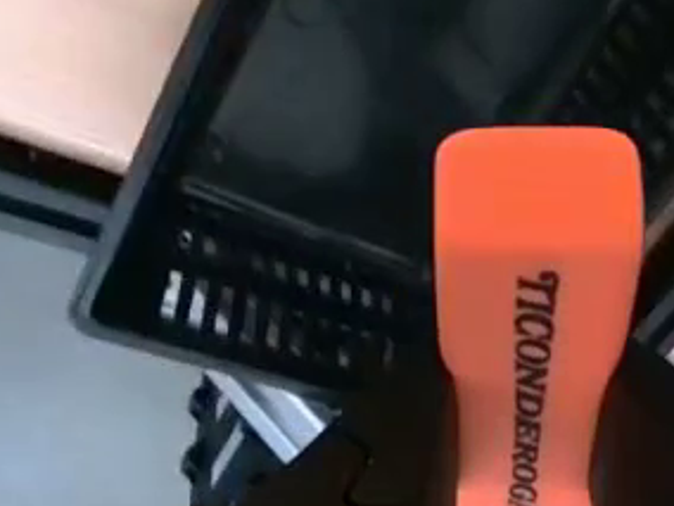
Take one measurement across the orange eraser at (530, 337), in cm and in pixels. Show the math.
True size ≈ 2.1 cm
Edges: (440, 337), (625, 337)
Apparent size = 625 - 440 = 185 px
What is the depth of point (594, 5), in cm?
20.4
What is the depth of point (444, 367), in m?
0.088
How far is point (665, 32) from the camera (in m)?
0.194
